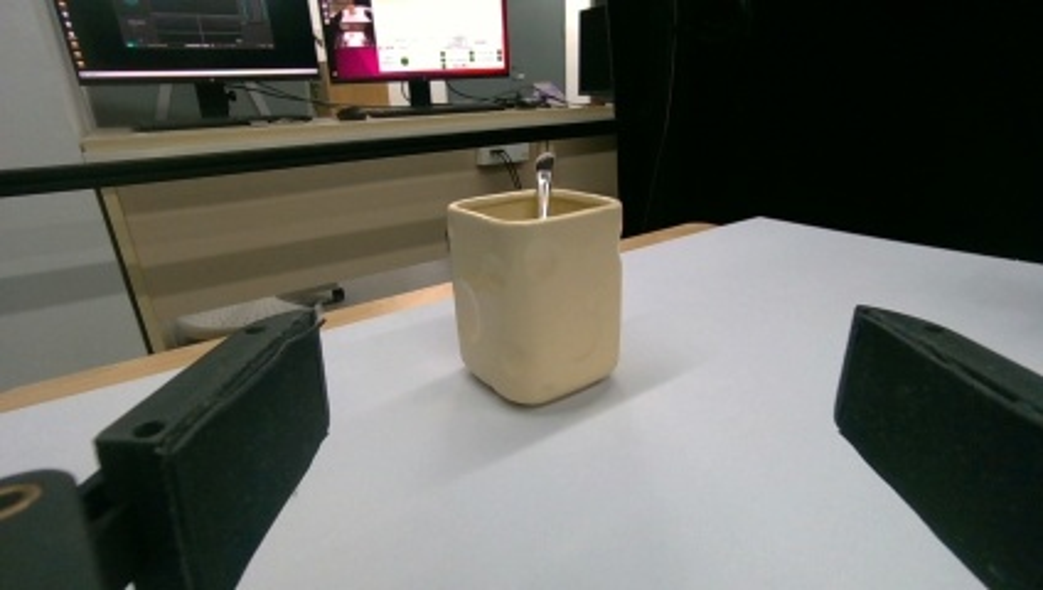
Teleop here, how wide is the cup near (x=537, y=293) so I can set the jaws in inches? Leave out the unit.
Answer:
3.8
